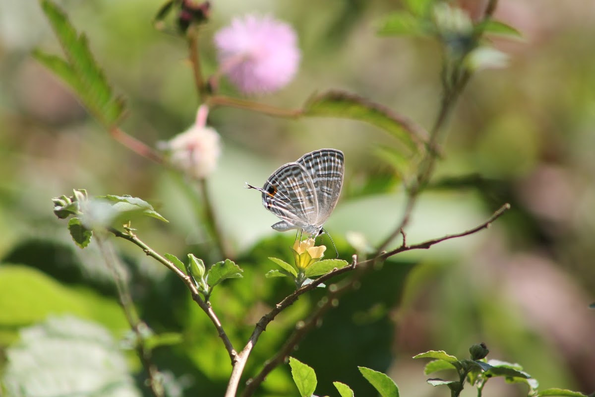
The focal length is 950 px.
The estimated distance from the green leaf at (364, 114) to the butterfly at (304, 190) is 25 mm.
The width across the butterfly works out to 16 mm.
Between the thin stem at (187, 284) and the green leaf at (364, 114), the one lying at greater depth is the green leaf.
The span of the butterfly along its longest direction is 24 mm.
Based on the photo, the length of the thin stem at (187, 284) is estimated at 31 mm.
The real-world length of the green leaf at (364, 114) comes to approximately 28 mm.
